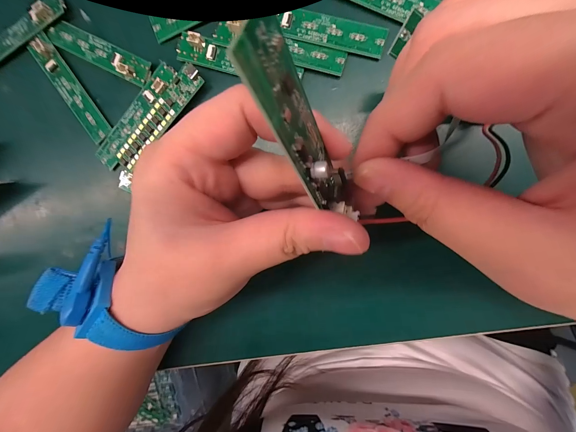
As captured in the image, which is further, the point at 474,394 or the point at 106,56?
the point at 474,394

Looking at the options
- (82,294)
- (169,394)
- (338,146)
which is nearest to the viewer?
(338,146)

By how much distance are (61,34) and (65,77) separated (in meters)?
0.028

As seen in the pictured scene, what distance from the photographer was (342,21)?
0.149 m

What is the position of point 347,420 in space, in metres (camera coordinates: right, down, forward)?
(0.036, 0.125, 0.152)

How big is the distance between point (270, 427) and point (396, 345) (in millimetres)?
142

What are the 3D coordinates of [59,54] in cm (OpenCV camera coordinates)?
(-16.2, -11.5, 17.6)

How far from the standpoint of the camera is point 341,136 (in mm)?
86

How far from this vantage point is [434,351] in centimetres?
23.7

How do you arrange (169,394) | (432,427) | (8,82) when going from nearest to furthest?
(432,427) < (8,82) < (169,394)

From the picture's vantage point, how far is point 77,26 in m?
0.173

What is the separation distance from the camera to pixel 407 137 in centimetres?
7.5

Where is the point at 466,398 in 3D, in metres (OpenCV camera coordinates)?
(0.139, 0.142, 0.195)

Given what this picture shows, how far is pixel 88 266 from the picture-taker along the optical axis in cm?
11.6

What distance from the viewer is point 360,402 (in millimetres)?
182

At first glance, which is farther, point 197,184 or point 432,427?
point 432,427

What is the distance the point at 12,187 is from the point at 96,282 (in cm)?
16.1

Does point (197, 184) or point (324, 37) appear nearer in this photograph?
point (197, 184)

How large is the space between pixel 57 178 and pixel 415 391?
34.5 centimetres

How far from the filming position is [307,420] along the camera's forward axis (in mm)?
156

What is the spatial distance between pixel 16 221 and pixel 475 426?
35.4cm

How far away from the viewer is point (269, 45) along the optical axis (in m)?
0.052

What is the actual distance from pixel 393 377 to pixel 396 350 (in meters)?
0.027
